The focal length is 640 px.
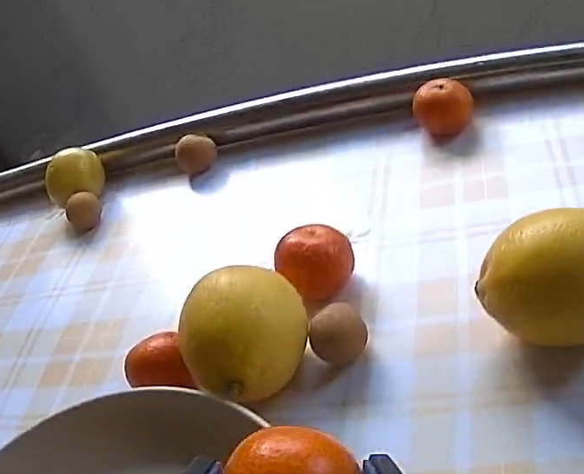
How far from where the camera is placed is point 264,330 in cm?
25.5

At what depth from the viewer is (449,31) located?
4.498 feet

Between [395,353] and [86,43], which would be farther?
[86,43]

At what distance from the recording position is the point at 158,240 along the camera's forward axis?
0.410m

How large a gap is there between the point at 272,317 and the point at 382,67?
4.238 feet

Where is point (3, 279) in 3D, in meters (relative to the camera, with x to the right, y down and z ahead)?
(-0.210, 0.027, 0.445)

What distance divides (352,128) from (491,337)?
213 millimetres

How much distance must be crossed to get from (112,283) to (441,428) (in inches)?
9.08

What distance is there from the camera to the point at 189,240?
397 millimetres

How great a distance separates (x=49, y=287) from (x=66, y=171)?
0.095 meters

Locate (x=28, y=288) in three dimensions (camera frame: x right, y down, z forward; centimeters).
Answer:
(-18.1, 3.2, 42.3)

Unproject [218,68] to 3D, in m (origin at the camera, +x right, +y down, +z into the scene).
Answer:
(-0.174, -0.405, 1.525)

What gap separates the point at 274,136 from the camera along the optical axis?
46.1cm

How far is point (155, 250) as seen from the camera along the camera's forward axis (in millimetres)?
402

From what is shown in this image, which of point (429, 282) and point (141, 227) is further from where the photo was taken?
point (141, 227)

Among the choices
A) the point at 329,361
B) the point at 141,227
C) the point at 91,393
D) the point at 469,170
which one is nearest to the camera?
the point at 329,361

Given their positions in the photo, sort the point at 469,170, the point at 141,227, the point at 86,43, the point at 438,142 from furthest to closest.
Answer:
the point at 86,43 > the point at 141,227 > the point at 438,142 > the point at 469,170

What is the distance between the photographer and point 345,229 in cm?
35.4

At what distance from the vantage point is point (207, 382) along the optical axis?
258 mm

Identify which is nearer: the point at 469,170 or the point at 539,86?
the point at 469,170

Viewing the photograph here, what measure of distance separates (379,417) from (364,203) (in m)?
0.146

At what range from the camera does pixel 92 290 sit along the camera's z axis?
393 millimetres

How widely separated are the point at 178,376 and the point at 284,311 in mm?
61
